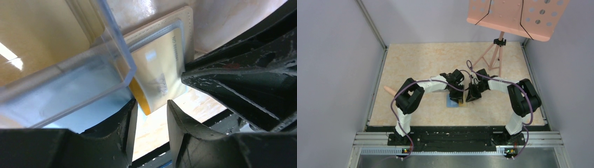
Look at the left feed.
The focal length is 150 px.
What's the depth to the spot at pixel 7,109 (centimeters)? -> 10.0 cm
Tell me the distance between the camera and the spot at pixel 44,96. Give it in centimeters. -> 10.5 cm
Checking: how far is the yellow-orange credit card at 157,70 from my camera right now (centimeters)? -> 12.6 cm
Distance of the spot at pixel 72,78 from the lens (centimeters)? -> 10.6 cm
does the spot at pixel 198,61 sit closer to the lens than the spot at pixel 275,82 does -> no
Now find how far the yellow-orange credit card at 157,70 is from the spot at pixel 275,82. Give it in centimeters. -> 7.8 cm
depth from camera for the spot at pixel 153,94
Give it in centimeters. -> 14.2 cm
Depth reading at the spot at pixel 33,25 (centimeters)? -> 8.1 cm
